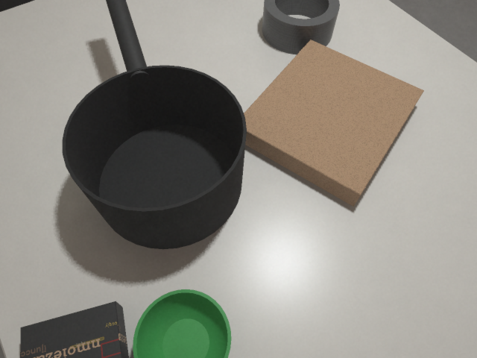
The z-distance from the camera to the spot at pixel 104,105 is 39.7 centimeters.
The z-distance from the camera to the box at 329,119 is 44.5 centimeters.
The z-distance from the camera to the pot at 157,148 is 45.2 centimeters.
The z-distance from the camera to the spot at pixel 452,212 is 41.5 centimeters.
